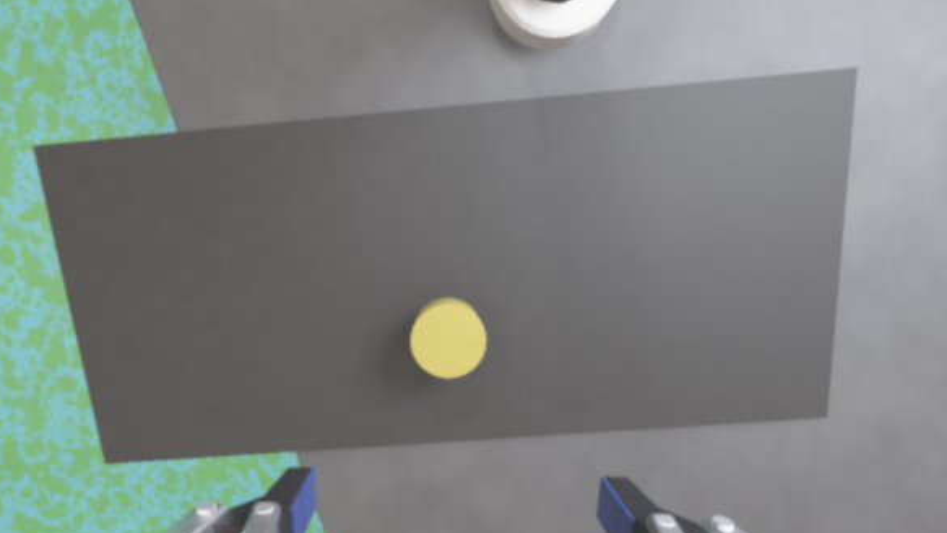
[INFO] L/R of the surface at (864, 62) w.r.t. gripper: right
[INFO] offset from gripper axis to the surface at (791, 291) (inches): right 10.8; up 1.6
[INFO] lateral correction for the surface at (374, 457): left
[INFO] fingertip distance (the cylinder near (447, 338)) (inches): 7.3
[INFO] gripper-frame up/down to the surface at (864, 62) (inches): up 8.1
